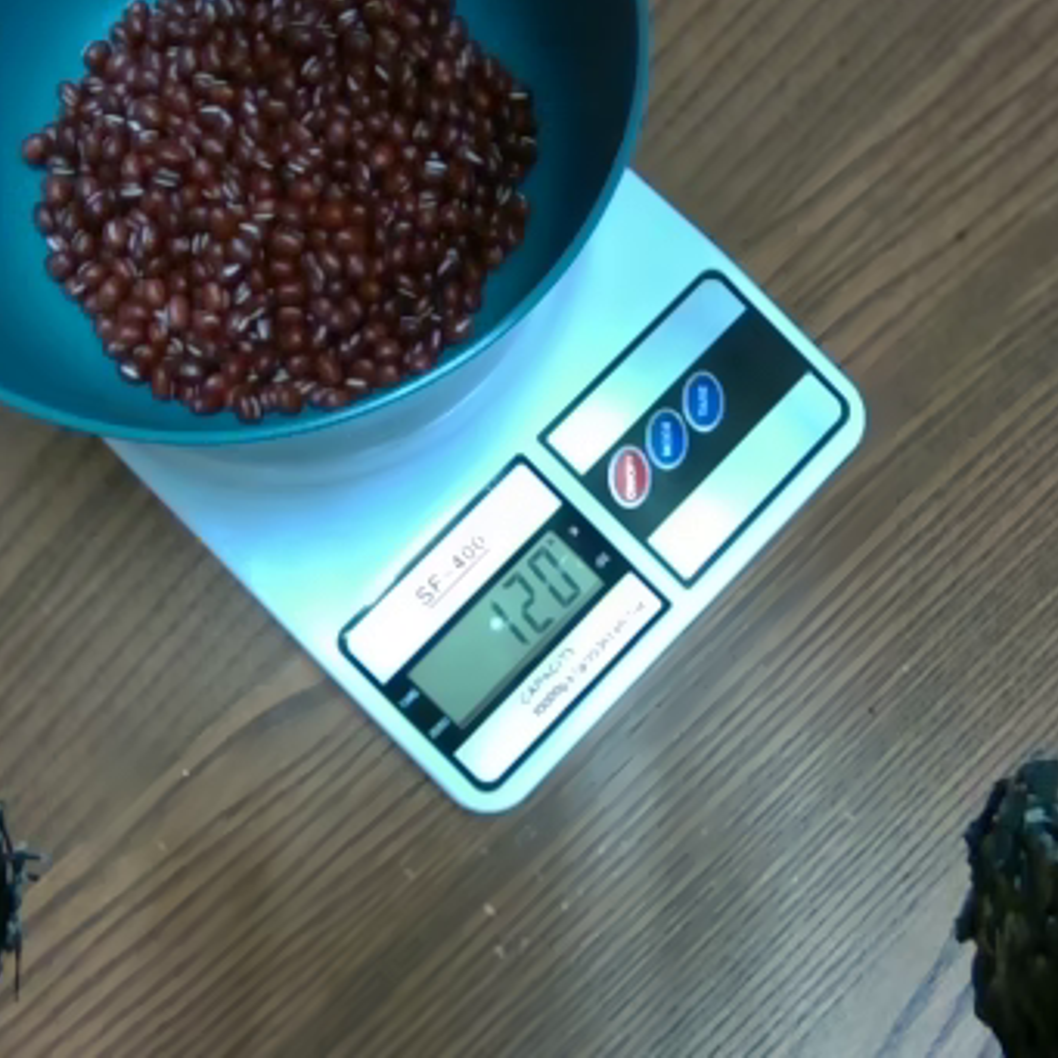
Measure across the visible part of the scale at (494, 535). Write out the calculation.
Physical size: about 15.2 cm
Opposite edges: (297, 642), (703, 236)
Size in the image = sqrt((703 - 297)^2 + (642 - 236)^2) = 574 px
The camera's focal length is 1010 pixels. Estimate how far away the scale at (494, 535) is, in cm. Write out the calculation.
Depth = focal length * physical size / size in the image = 1010 * 15.2 / 574 = 26.7 cm
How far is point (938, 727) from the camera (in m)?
0.273
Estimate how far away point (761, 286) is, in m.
0.295
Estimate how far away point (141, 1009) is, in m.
0.257
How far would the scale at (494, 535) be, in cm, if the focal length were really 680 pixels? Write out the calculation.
Depth = focal length * physical size / size in the image = 680 * 15.2 / 574 = 18.0 cm
